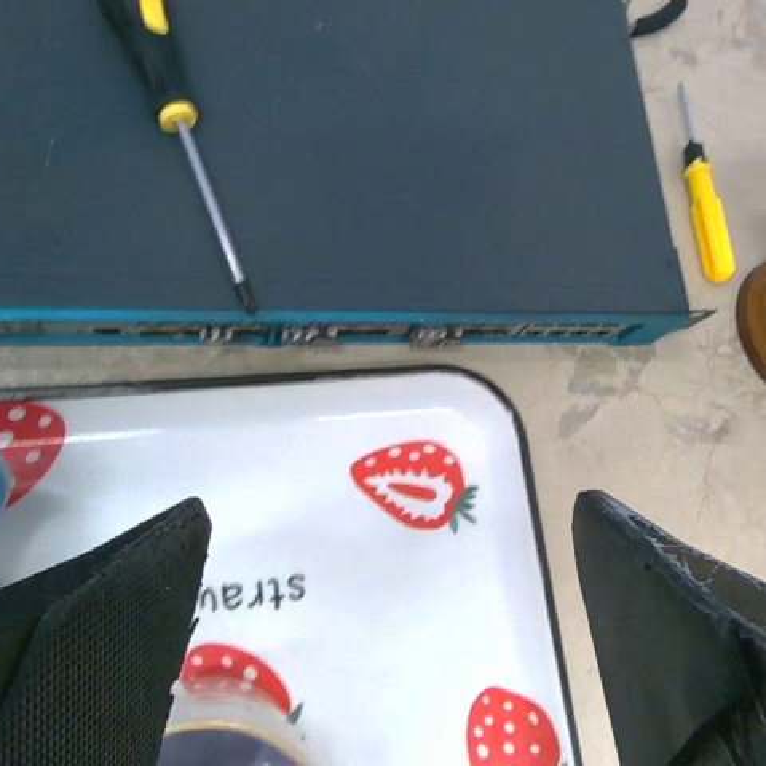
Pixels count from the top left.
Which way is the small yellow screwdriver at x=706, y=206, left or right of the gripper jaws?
Right.

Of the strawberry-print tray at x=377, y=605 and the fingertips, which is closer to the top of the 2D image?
The fingertips.

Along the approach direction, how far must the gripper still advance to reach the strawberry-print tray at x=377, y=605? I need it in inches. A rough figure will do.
About 3 inches.

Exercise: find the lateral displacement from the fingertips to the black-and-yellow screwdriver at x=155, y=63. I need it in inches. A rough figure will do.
5 inches left.

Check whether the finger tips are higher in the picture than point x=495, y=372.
No.

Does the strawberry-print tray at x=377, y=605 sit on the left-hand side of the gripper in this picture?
Yes.

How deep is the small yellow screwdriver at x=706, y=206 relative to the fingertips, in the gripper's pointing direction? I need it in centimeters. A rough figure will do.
About 31 centimeters.

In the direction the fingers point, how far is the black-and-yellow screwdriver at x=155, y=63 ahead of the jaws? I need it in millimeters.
About 249 millimeters.

